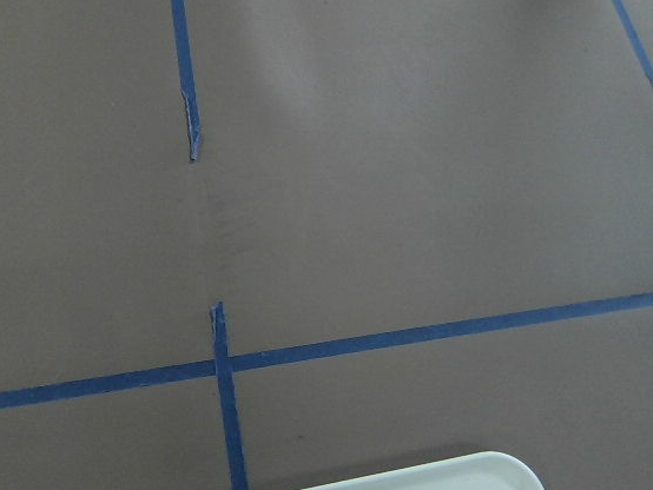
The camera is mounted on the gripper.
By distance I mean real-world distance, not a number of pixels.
**Question:** What's the as-the-crow-flies distance from the spot at pixel (384, 12) to the spot at pixel (337, 381)? Use a full sentence.
**Answer:** Measured in 3D, the distance from the spot at pixel (384, 12) to the spot at pixel (337, 381) is 308mm.

**Question:** What's the as-the-crow-flies distance from the spot at pixel (285, 137) to the spot at pixel (178, 289)? Use a full sentence.
**Answer:** Measured in 3D, the distance from the spot at pixel (285, 137) to the spot at pixel (178, 289) is 138mm.

**Question:** What's the as-the-crow-flies distance from the spot at pixel (402, 250) to the spot at pixel (442, 391)? Use a full sentence.
**Answer:** Measured in 3D, the distance from the spot at pixel (402, 250) to the spot at pixel (442, 391) is 100mm.

**Question:** Tell me the distance from the viewpoint to the spot at pixel (285, 137). Use a full sentence.
**Answer:** Measured from the camera, the spot at pixel (285, 137) is 408mm away.

**Question:** Tell me if the spot at pixel (402, 250) is beyond 600mm from the camera. Yes or no?
**Answer:** No

**Question:** Please report the distance between the lens and the spot at pixel (178, 289). Use a full sentence.
**Answer:** The spot at pixel (178, 289) sits 354mm from the camera.

**Question:** Hey, which is nearer the camera, the spot at pixel (384, 12) or the spot at pixel (59, 286)? Use a full sentence.
**Answer:** When the spot at pixel (384, 12) and the spot at pixel (59, 286) are compared by distance to the camera, the closer is the spot at pixel (59, 286).

